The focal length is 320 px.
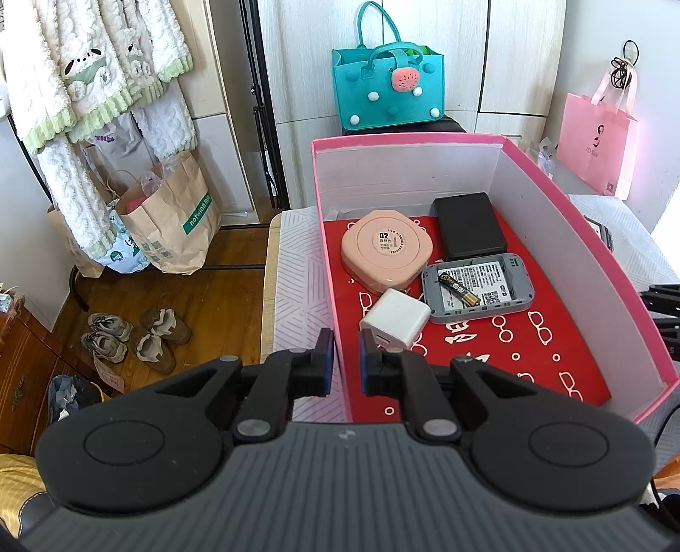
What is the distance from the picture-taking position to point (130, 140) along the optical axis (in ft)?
3.088

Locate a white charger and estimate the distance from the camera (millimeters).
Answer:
(395,318), 242 millimeters

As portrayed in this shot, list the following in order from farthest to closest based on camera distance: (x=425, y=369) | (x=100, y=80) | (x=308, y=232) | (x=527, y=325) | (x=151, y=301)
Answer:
(x=151, y=301) > (x=100, y=80) > (x=308, y=232) > (x=527, y=325) > (x=425, y=369)

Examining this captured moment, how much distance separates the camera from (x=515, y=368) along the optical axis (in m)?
0.215

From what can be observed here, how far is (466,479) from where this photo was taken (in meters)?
0.044

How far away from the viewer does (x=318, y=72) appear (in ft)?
2.739

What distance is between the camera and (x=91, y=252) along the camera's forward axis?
64.5cm

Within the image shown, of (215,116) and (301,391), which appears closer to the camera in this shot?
(301,391)

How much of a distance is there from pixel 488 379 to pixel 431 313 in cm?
17.8

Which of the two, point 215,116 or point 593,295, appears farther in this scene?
point 215,116

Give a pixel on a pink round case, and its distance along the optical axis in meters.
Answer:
[385, 251], 0.278 meters

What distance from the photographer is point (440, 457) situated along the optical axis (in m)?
0.050

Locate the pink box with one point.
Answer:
(595, 263)

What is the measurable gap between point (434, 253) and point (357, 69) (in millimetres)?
594

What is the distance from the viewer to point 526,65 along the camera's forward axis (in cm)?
84.0

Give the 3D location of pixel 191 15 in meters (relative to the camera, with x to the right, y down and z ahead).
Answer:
(-0.477, -0.776, 0.684)

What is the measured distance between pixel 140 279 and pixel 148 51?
95.5 cm

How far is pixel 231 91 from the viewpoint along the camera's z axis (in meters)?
0.968

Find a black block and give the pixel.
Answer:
(469,232)

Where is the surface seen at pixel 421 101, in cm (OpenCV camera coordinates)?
(21.3, -44.0, 77.0)

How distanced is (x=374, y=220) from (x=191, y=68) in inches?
33.46
